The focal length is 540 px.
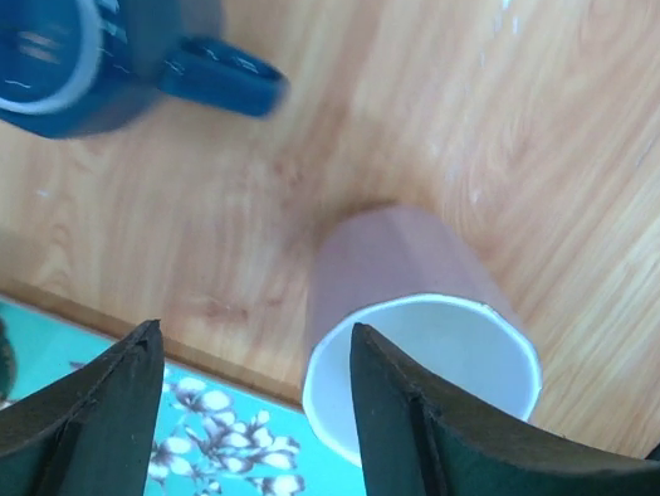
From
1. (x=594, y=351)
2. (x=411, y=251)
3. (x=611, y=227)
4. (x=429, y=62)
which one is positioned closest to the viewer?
(x=411, y=251)

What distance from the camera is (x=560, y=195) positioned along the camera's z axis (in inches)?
11.24

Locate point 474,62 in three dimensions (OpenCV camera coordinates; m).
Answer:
(0.064, -0.083, 0.256)

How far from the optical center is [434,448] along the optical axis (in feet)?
0.263

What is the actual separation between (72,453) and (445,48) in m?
0.234

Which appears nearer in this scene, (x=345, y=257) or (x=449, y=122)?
(x=345, y=257)

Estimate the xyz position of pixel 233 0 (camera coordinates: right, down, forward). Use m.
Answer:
(-0.043, -0.109, 0.240)

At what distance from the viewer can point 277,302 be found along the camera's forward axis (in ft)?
1.010

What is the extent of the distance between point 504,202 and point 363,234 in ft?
0.271

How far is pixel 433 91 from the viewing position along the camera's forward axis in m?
0.261

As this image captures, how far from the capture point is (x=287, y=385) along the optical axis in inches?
13.14

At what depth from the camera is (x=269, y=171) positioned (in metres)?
0.274

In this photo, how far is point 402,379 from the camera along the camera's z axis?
0.104 meters

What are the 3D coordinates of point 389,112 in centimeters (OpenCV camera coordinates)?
(2.7, -6.4, 26.4)

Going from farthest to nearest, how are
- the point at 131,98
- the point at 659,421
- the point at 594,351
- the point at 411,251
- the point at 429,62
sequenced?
the point at 659,421, the point at 594,351, the point at 429,62, the point at 411,251, the point at 131,98

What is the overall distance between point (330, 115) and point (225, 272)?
102 millimetres

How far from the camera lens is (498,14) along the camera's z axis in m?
0.248

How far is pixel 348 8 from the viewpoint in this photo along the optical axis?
0.244 meters

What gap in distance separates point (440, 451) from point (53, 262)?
27.6 centimetres

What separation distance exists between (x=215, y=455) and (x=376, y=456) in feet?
0.884

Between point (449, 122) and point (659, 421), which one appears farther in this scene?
point (659, 421)

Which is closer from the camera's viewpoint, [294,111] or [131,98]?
[131,98]

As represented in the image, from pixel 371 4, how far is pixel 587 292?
0.189m
